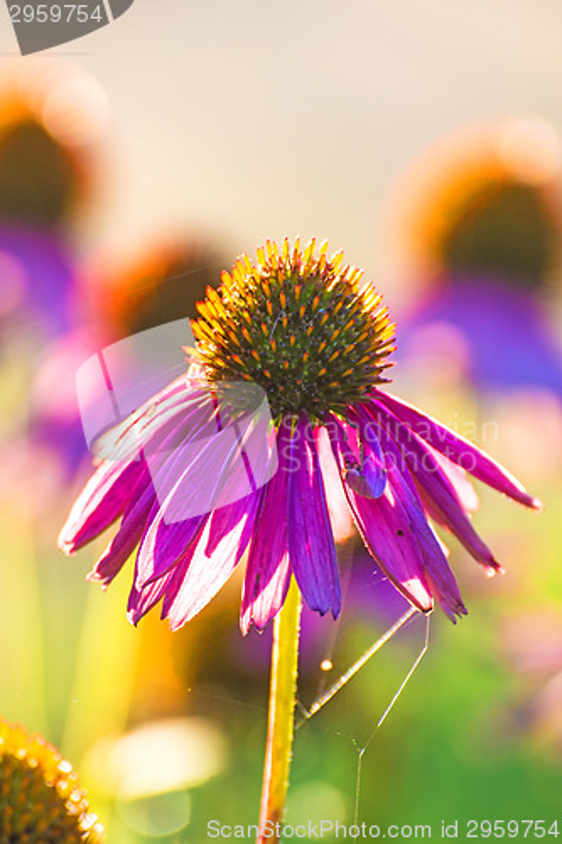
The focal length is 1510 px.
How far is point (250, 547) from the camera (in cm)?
22.6
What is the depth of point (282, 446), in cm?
24.1
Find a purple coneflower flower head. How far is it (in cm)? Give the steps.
Position in the image: (275, 454)
Opposite edges: (59, 542), (414, 407)
Size in the image = √((414 − 59)² + (542 − 407)²) = 380 px
Physical size ≈ 6.1 cm
Depth = focal length × physical size ÷ size in the image = 1510 × 6.1 ÷ 380 = 24.2 cm
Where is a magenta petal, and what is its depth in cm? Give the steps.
Position in the image: (269, 549)
Opposite edges: (259, 628), (286, 422)
Size in the image = √((286 − 259)² + (628 − 422)²) = 208 px
Physical size ≈ 3.0 cm
Depth = focal length × physical size ÷ size in the image = 1510 × 3.0 ÷ 208 = 21.8 cm
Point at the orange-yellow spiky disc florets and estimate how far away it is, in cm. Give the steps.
Position in the image: (296, 330)
Opposite edges: (199, 304), (387, 355)
Size in the image = √((387 − 199)² + (355 − 304)²) = 195 px
Physical size ≈ 3.3 cm
Depth = focal length × physical size ÷ size in the image = 1510 × 3.3 ÷ 195 = 25.6 cm
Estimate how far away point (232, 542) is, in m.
0.223
